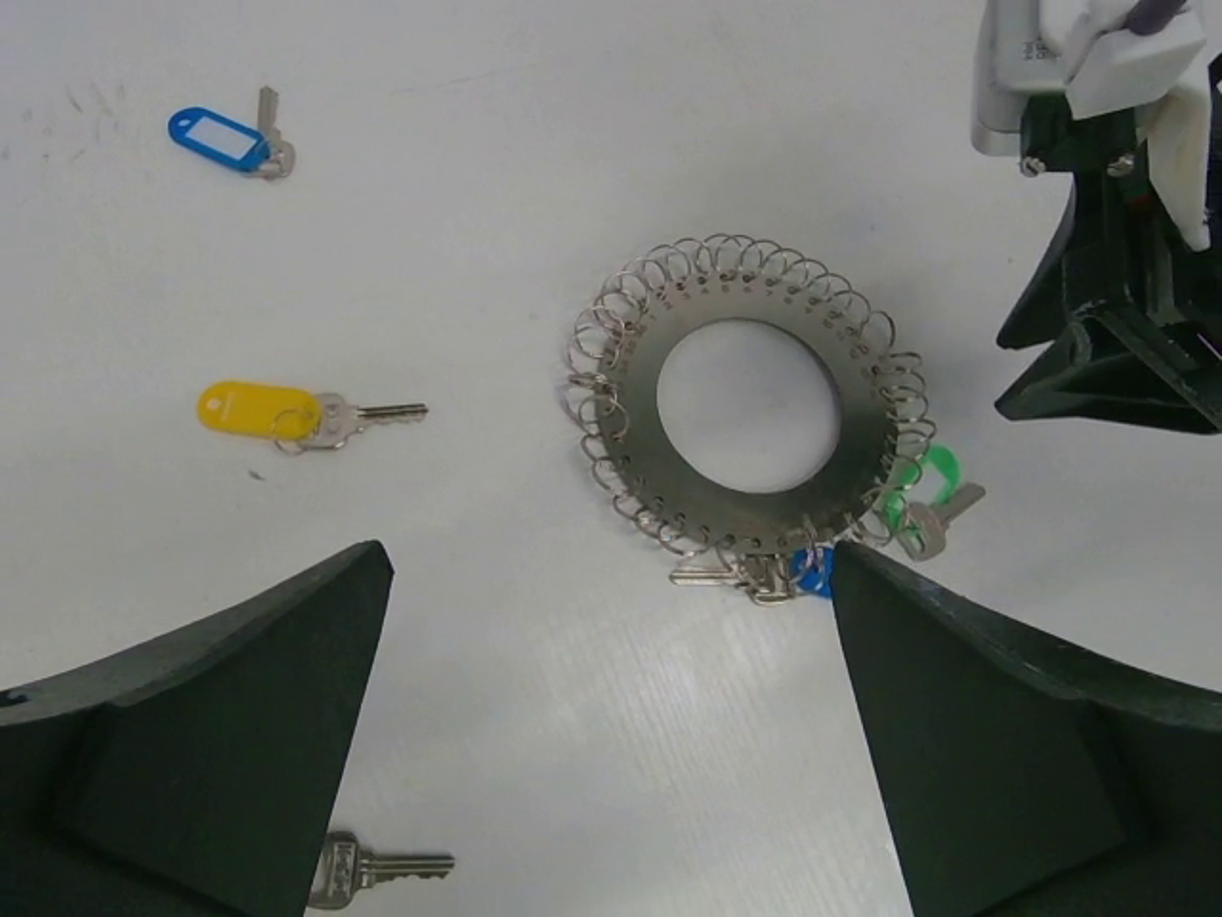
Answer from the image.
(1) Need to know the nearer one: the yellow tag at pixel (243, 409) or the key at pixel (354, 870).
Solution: The key is the nearer one.
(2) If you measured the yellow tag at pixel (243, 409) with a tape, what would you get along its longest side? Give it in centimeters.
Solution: It measures roughly 4.8cm.
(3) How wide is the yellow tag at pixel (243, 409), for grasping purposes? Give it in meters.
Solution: Maybe 0.021m.
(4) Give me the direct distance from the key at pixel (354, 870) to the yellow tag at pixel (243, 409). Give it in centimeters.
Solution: The distance is about 17.9cm.
